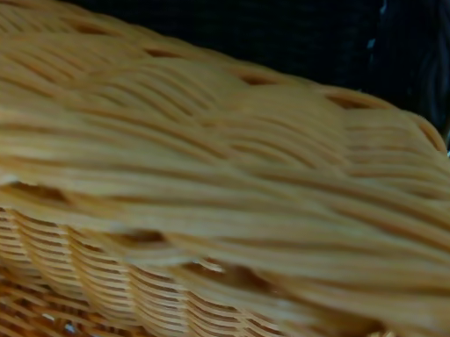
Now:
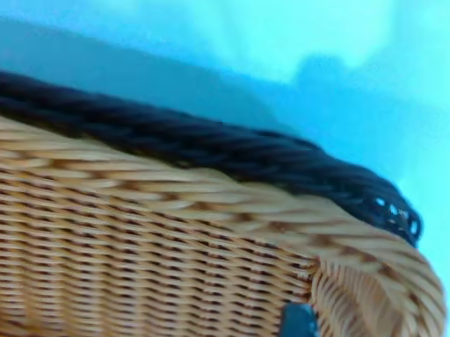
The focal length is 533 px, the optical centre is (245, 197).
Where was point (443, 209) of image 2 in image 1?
out of view
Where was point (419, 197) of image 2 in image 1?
out of view
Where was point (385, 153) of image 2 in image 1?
out of view
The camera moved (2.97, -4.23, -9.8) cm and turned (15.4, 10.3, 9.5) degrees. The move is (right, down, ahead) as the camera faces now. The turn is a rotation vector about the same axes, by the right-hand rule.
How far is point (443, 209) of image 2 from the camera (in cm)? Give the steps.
Match in image 1: out of view, so can't triangulate
Estimated depth: about 33.6 cm
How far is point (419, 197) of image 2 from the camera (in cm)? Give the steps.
Match in image 1: out of view, so can't triangulate
Estimated depth: about 33.3 cm
